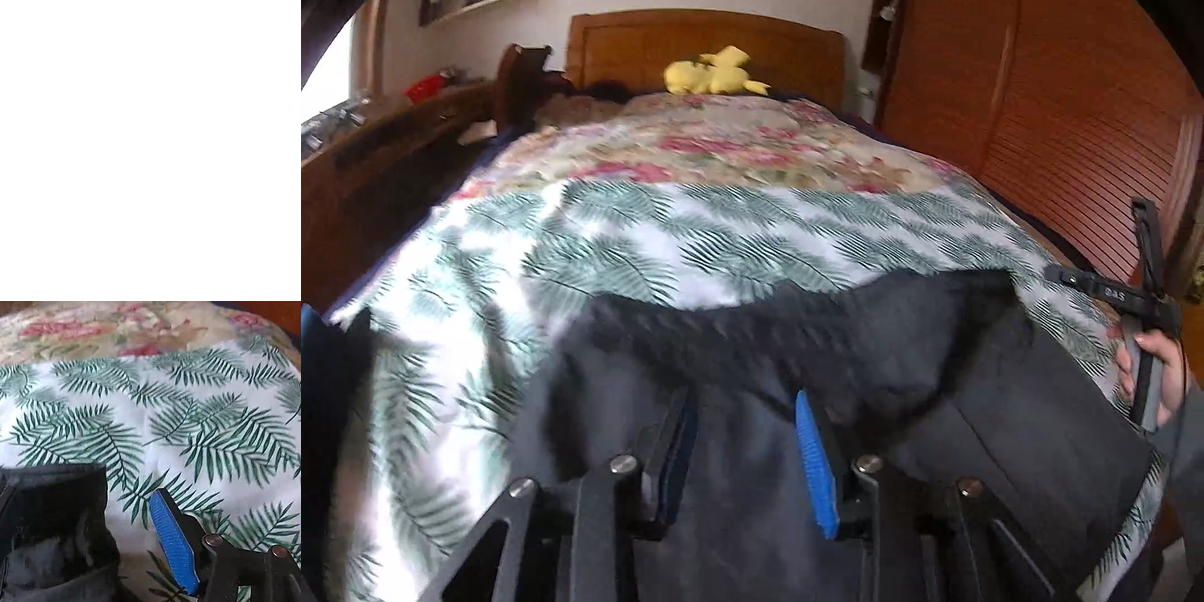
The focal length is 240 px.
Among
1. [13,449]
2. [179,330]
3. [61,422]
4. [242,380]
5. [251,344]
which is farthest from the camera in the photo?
[179,330]

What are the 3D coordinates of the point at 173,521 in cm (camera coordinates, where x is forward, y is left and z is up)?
(9.6, -1.0, -2.8)

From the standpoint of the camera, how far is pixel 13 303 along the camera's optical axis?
106.7 cm

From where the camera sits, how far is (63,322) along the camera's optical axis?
77.8cm

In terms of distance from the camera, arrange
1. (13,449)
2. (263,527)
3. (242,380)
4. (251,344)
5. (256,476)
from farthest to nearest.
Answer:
(251,344) → (242,380) → (13,449) → (256,476) → (263,527)

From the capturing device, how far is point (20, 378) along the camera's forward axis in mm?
447

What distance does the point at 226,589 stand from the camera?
6.0 centimetres

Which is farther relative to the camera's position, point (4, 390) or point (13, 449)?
point (4, 390)

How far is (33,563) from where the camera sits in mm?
164

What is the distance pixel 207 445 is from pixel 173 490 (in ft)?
0.260

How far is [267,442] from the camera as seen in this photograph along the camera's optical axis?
28.8cm

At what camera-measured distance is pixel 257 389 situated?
36.2cm

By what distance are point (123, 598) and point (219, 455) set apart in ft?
0.627

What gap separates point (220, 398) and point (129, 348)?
288mm

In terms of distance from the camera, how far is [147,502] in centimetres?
24.6

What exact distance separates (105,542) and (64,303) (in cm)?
125.0

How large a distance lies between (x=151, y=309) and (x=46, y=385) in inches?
25.03

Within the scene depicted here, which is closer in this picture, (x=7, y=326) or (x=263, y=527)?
(x=263, y=527)

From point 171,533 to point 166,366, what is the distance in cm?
41.7

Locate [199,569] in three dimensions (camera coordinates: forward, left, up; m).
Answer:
(0.072, -0.018, -0.038)

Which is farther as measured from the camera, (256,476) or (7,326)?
(7,326)

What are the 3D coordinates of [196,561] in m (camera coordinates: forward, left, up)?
(0.075, -0.017, -0.036)

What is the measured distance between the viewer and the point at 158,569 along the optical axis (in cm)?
19.3
